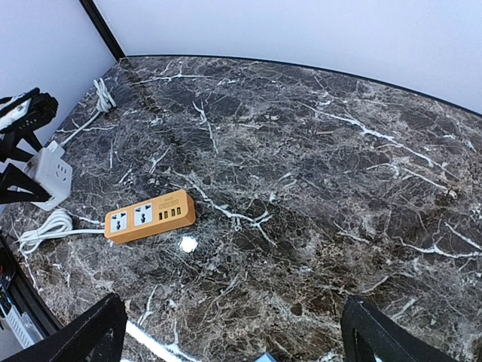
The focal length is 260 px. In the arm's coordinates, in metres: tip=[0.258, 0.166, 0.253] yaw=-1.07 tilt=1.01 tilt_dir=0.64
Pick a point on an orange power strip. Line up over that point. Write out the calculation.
Orange power strip: pixel (169, 211)
Spot straight below the gripper: (278, 319)
Offset right in the picture ≈ -0.150 m
Offset up in the picture ≈ 0.159 m
Picture right, in the arm's axes = (cos(yaw), sin(yaw)) = (cos(-1.07), sin(-1.07)) = (0.480, -0.877)
Picture up, in the arm's axes = (-sin(yaw), cos(yaw)) = (0.877, 0.480)
Move = offset right · picture right + offset up · picture up = -0.150 · (0.480, -0.877) + 0.159 · (0.877, 0.480) = (0.067, 0.208) m
New position = tip + move = (0.258, 0.166) + (0.067, 0.208) = (0.325, 0.374) m
Length of the move = √(0.067² + 0.208²) = 0.219 m
Lined up already (within 0.02 m)? 0.219 ≥ 0.02, so no
